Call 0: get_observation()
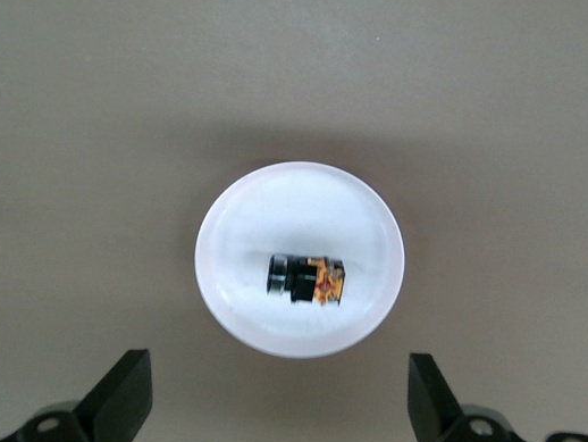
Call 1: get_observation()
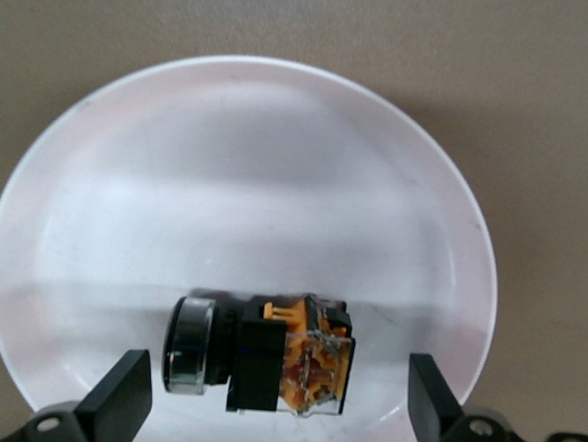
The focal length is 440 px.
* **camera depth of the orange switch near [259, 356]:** 156 mm
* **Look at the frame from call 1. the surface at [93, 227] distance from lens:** 170 mm
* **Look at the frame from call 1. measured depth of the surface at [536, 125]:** 159 mm
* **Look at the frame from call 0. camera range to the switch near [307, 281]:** 383 mm
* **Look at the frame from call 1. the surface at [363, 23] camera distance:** 149 mm
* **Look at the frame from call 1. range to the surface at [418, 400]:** 135 mm
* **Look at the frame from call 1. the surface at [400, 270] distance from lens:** 173 mm
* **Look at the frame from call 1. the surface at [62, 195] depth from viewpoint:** 162 mm
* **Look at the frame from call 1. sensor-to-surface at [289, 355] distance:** 159 mm
